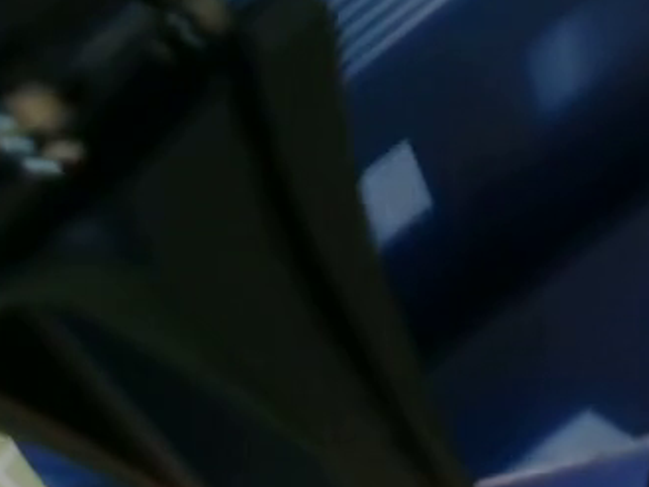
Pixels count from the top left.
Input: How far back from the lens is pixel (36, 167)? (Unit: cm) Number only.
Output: 9.5
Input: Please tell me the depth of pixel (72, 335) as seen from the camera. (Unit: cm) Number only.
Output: 10.4
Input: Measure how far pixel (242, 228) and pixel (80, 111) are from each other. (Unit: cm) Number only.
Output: 2.2
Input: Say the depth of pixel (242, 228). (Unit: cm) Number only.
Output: 11.3
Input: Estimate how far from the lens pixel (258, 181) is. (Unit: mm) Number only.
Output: 116
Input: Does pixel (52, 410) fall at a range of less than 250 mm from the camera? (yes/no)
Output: Yes.
